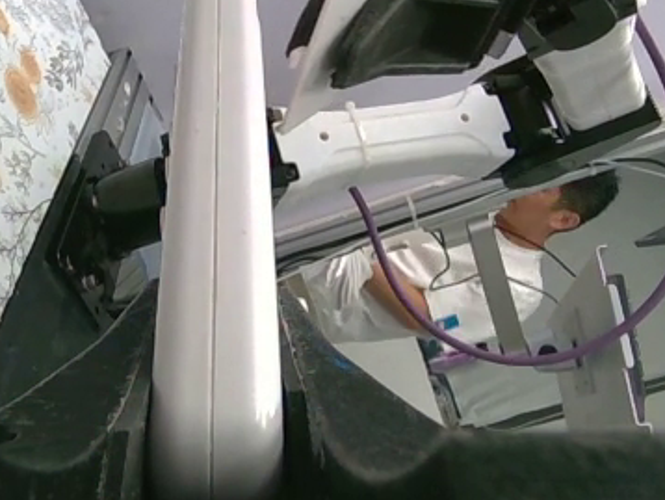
Operator: which is nearer, pixel 36,236 or pixel 134,463
Reply in plain English.
Robot: Of pixel 36,236 and pixel 134,463, the lower depth value goes to pixel 134,463.
Operator: Work out which of pixel 331,419 and pixel 534,303 is closer to the camera. Reply in plain English.
Robot: Of pixel 331,419 and pixel 534,303, nearest the camera position is pixel 331,419.
Operator: What is the distance between the camera and pixel 431,214? (in cm) Reply in plain English.
Robot: The picture puts pixel 431,214 at a depth of 88.0 centimeters.
Operator: Kindly provide the distance between pixel 134,463 and pixel 431,214. (in cm) Reply in plain English.
Robot: From pixel 134,463 to pixel 431,214 it is 81.3 centimeters.
Operator: Which sits in front relative to the camera, pixel 134,406 or pixel 75,138? Reply in plain English.
Robot: In the comparison between pixel 134,406 and pixel 75,138, the closer to the camera is pixel 134,406.
Operator: How much is the distance from pixel 36,236 to pixel 331,419? (in cm) Reply in plain English.
Robot: As the crow flies, pixel 36,236 to pixel 331,419 is 40.5 centimeters.
